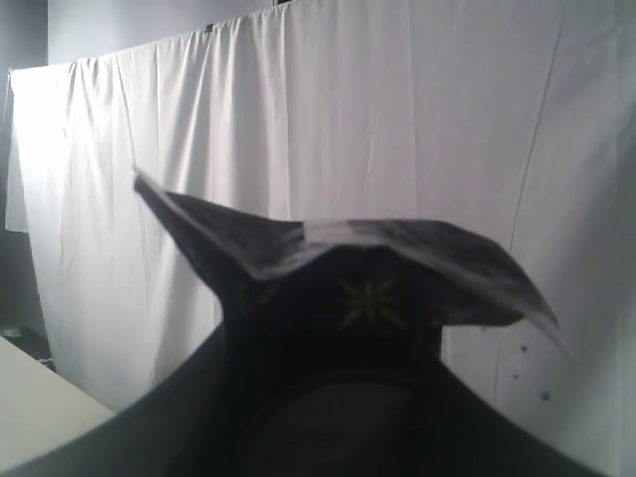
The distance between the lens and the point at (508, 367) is 62 cm.
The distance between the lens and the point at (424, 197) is 65 cm.
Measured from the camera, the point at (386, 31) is 66 cm away.
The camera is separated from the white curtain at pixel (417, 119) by 65 cm.
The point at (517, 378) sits 61 cm from the camera.
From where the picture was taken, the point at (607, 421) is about 55 cm away.
